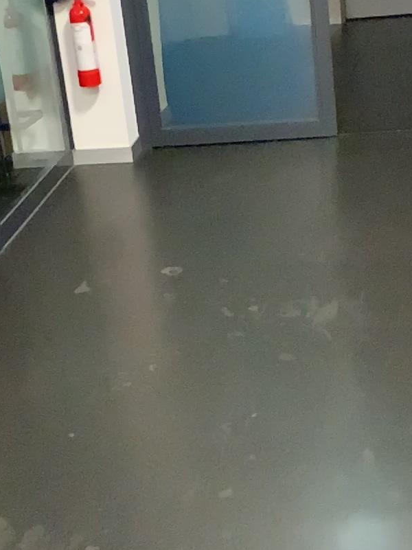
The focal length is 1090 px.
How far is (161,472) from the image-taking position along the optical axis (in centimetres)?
288

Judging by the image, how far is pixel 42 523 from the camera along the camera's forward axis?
2726mm

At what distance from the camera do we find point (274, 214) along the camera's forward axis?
179 inches

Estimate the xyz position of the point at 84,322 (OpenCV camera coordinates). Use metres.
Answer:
(-0.42, 0.16, 3.78)

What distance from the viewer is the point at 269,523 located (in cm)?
263

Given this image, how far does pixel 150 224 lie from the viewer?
4587 mm

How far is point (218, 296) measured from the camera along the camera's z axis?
3854 millimetres

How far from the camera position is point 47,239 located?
14.9 ft

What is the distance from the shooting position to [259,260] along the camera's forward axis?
162 inches

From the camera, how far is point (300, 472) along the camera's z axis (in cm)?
281
